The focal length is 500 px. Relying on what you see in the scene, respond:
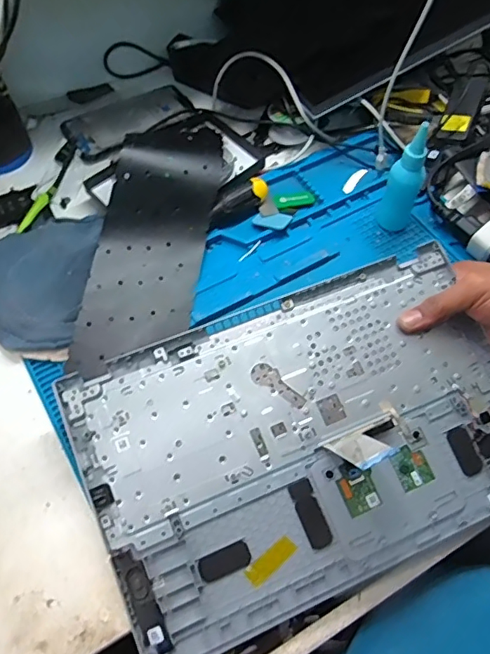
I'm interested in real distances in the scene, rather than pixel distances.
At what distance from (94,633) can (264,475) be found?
166 millimetres

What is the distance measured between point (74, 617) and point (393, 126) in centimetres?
59.4

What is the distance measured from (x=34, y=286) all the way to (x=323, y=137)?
14.14 inches

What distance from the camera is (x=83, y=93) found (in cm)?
67.8

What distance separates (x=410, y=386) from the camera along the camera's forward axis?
0.43 meters

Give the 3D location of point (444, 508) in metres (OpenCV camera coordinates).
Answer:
(0.164, 0.149, 0.401)

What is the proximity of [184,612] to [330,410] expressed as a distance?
0.19 metres

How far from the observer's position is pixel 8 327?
47.7 centimetres

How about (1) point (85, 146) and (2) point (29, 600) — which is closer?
(2) point (29, 600)

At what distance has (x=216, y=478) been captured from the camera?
0.40 meters

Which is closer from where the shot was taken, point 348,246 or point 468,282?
point 468,282

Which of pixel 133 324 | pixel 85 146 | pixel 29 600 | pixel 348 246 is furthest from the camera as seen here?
pixel 85 146

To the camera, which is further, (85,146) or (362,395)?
(85,146)

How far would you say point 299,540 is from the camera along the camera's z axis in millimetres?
389

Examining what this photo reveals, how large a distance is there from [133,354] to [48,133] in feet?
1.19

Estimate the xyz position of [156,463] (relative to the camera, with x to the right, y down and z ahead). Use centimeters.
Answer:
(-7.0, 10.9, 40.0)

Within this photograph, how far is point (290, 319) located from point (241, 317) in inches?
1.73

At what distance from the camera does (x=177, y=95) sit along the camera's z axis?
66.7 cm

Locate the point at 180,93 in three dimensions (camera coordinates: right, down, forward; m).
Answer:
(-0.082, -0.301, 0.670)

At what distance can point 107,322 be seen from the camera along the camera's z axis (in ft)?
1.56

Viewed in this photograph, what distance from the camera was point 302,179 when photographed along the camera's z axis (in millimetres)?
593

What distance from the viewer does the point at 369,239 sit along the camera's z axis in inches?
21.78

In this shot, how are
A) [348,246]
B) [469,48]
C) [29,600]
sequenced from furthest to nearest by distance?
[469,48]
[348,246]
[29,600]
